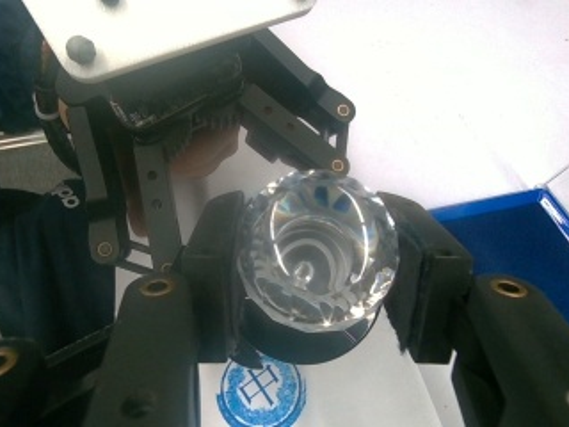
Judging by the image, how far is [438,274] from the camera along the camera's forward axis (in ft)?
0.245

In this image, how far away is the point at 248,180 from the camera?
0.264 metres

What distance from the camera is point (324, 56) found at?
1.143 ft

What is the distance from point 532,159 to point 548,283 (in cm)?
11.1

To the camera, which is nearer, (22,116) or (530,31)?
(22,116)

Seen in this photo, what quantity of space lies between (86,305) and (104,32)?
0.207m

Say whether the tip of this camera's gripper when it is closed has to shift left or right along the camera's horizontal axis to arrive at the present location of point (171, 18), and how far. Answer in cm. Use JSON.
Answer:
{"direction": "left", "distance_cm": 3.1}

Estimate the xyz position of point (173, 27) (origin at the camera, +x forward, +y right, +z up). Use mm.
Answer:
(83, -24, 40)

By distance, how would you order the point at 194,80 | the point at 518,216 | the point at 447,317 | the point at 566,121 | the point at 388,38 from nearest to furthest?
the point at 447,317
the point at 194,80
the point at 518,216
the point at 566,121
the point at 388,38

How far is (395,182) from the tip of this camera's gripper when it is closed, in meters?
0.169

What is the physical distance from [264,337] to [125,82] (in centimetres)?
9.4

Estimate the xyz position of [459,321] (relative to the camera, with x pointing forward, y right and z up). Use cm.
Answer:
(7.5, 3.4, -2.1)

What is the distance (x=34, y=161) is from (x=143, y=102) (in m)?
1.219

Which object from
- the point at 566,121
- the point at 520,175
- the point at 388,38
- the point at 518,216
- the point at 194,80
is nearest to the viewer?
the point at 194,80

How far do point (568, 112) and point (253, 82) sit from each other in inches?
11.12

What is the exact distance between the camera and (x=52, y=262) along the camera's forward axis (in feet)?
0.849

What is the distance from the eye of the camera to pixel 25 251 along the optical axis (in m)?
0.263

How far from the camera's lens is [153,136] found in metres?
0.135

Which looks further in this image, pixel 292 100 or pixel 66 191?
pixel 66 191

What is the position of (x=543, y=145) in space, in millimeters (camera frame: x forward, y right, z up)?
(286, 191, 51)

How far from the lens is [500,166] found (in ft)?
0.898

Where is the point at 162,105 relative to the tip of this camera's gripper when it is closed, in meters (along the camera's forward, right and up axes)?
(0.018, -0.048, 0.043)

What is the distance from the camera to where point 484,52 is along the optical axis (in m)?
0.354

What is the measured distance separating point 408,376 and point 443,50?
11.57 inches

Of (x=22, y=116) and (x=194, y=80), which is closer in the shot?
(x=194, y=80)

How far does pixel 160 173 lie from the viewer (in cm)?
13.4

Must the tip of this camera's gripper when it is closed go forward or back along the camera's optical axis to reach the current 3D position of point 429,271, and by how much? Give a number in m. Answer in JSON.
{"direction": "back", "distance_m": 0.037}
